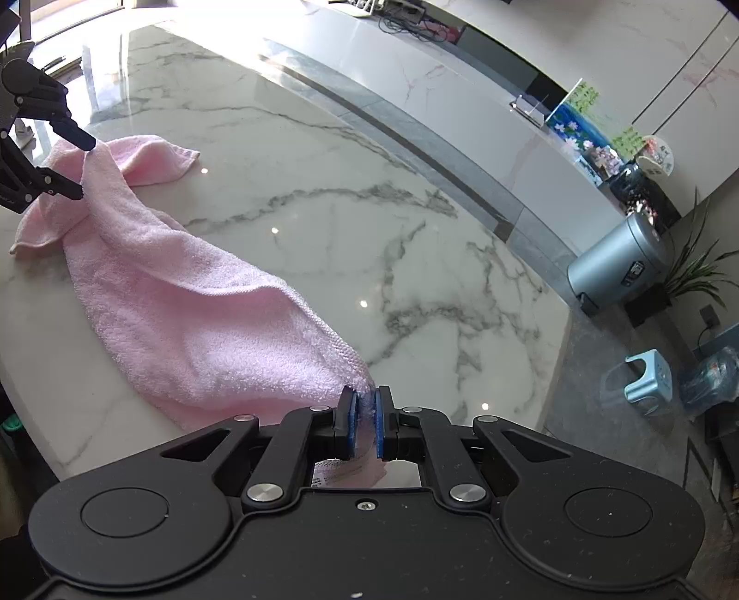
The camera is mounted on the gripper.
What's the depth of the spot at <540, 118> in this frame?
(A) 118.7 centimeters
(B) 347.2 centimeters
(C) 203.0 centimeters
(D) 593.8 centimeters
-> A
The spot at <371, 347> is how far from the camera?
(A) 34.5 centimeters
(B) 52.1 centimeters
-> A
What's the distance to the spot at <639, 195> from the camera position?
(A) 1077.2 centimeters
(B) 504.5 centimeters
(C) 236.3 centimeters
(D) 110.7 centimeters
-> D
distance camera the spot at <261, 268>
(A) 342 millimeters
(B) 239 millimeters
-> A
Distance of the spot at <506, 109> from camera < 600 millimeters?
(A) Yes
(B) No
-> B
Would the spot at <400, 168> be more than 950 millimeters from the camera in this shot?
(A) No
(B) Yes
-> A
